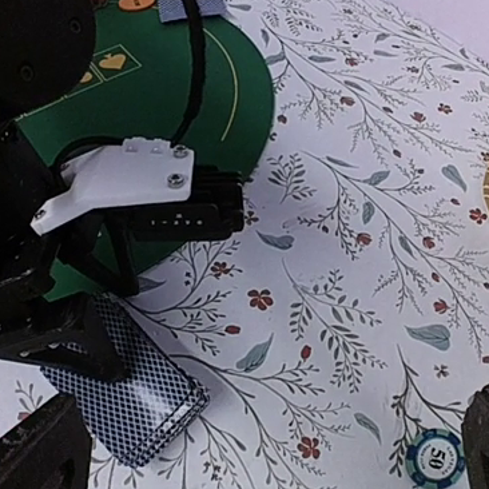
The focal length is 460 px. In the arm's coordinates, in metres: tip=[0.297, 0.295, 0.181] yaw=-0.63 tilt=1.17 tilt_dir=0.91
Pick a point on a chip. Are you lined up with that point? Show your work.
Chip: pixel (436, 454)
Where the gripper would land if lowered straight down: (254, 482)
Gap right in the image ≈ 0.110 m
Gap up in the image ≈ 0.010 m
Image right, in the arm's axes = (cos(yaw), sin(yaw)) = (cos(-0.63), sin(-0.63)) = (0.808, -0.589)
Image up, in the arm's axes = (-sin(yaw), cos(yaw)) = (0.589, 0.808)
Move = gap right × image right + gap up × image up = 0.110 × (0.808, -0.589) + 0.010 × (0.589, 0.808) = (0.095, -0.057) m
Target = tip + move = (0.297, 0.295) + (0.095, -0.057) = (0.392, 0.238) m
Length of the move = √(0.095² + (-0.057)²) = 0.111 m
Lined up (within 0.02 m)? 0.111 ≥ 0.02, so no
